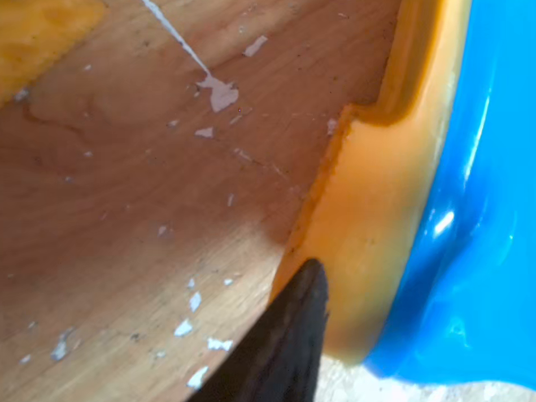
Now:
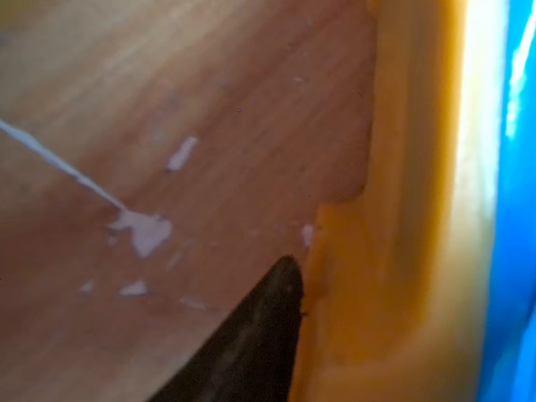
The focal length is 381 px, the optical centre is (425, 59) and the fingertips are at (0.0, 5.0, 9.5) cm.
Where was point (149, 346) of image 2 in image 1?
[208, 177]
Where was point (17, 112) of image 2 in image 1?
out of view
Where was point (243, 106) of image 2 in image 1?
[302, 23]
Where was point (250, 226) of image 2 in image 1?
[292, 109]
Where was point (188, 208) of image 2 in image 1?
[252, 85]
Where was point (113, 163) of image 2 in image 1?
[207, 40]
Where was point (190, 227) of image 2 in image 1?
[250, 98]
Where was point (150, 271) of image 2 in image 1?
[218, 123]
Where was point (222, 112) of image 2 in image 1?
[287, 24]
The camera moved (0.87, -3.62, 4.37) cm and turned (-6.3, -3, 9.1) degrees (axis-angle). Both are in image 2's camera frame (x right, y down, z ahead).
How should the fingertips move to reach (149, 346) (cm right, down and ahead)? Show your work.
Match in image 1: (208, 177)
Lens distortion: small
Without the rotation = (208, 177) rotated by (6.3, 3, -9.1) degrees = (257, 159)
Disparity in y = 159 − 346 = -187 px
Pixels from centre = 159 − 59 = 100 px
Depth = (focal length × move down − pixels from centre × move ahead) ÷ disparity = (381 × (-3.62) − 100 × 4.37) ÷ (-187) = (-1379.22 − 437) ÷ (-187) = -1816.22 ÷ (-187) = 9.7 cm
Right of the camera ≈ -7.1 cm
Down from the camera ≈ 6.9 cm
From the fingertips = (right, down, depth) − fingertips = (-7.1, 6.9, 9.7) − (0.0, 5.0, 9.5) = (-7.1, 1.9, 0.2) cm
Would the fingertips close on that exact spot? no
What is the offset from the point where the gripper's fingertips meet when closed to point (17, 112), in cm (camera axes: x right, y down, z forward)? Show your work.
Match in image 1: out of view, so can't triangulate
Depth ≈ 9.7 cm
Right of the camera = (x − centre x) × depth ÷ focal length = (17 − 425) × 9.7 ÷ 381 = -10.4 cm
Down from the camera = (y − centre y) × depth ÷ focal length = (112 − 59) × 9.7 ÷ 381 = 1.3 cm
From the fingertips = (right, down, depth) − fingertips = (-10.4, 1.3, 9.7) − (0.0, 5.0, 9.5) = (-10.4, -3.7, 0.2) cm
Would the fingertips close on that exact spot? no
